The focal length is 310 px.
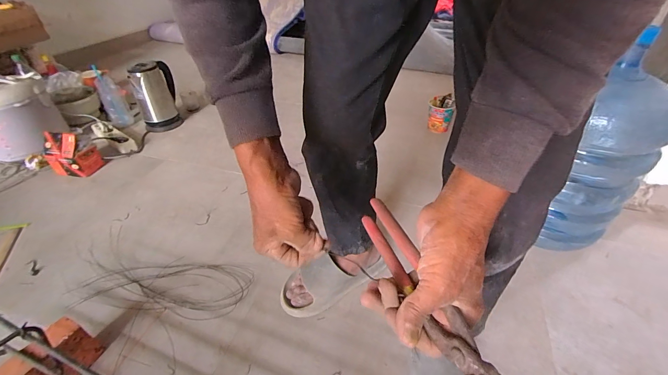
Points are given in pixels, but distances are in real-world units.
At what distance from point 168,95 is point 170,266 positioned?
0.84m

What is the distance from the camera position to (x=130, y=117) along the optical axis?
133.4 cm

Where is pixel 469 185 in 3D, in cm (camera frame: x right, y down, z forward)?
(10.9, -0.1, 24.9)

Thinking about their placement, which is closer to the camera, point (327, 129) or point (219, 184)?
point (327, 129)

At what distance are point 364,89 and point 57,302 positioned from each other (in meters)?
0.76

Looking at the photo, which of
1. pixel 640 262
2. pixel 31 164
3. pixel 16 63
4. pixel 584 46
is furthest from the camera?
pixel 16 63

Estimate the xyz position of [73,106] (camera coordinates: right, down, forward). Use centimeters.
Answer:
(-103.8, -32.4, 123.3)

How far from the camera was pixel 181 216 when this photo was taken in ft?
2.92

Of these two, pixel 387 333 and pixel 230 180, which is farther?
pixel 230 180

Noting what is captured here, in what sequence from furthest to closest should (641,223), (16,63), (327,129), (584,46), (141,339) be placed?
1. (16,63)
2. (641,223)
3. (141,339)
4. (327,129)
5. (584,46)

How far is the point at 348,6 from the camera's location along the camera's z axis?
364 millimetres

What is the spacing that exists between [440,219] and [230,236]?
0.68 meters

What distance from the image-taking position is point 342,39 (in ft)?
1.24

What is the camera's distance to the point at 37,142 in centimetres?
112.8

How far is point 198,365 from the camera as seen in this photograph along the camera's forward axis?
573 millimetres

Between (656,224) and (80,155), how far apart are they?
5.580ft

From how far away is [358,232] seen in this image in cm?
61.5

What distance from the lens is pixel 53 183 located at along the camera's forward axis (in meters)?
1.01

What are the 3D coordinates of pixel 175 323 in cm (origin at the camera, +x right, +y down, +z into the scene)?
(-32.7, 28.1, 64.1)

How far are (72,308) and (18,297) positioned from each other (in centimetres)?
15.2

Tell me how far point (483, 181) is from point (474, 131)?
1.62 inches

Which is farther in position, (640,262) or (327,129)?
(640,262)

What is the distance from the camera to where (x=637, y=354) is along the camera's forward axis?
0.58 meters
